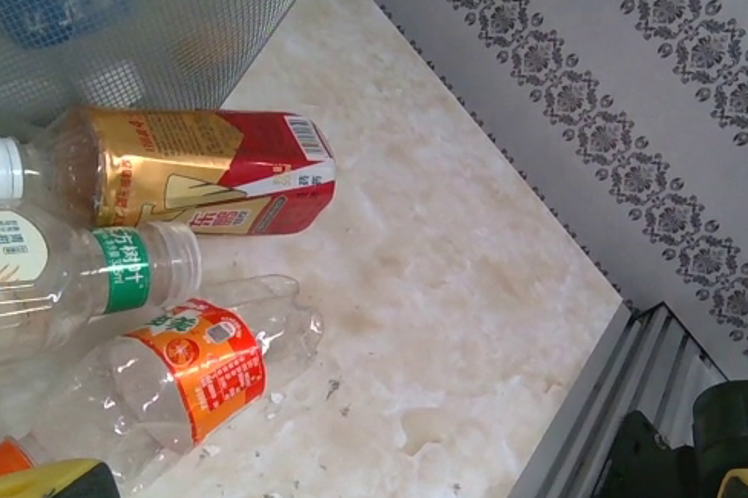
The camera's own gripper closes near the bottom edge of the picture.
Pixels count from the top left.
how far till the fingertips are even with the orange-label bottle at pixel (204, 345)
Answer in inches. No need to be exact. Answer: 6
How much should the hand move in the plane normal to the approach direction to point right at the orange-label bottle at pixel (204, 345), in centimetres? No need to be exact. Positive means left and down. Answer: [9, 7]
